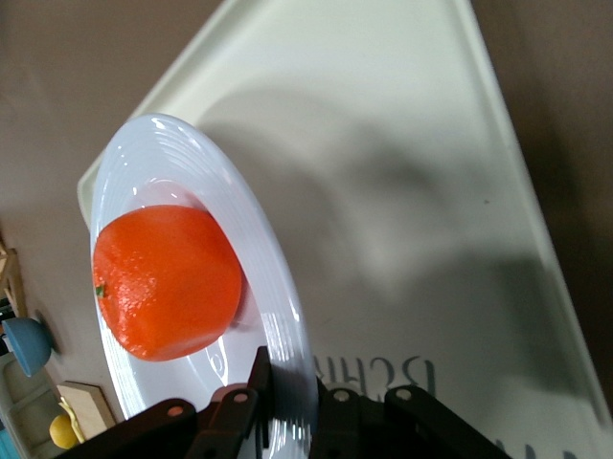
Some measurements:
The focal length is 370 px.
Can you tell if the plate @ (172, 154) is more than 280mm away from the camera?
no
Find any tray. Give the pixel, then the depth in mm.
(383, 143), 151mm
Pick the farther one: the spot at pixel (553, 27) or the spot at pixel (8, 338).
the spot at pixel (8, 338)
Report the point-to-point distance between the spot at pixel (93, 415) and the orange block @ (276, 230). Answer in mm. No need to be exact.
not in frame
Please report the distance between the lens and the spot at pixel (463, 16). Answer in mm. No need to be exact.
120mm
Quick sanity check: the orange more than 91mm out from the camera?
yes
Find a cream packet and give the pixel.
not in frame
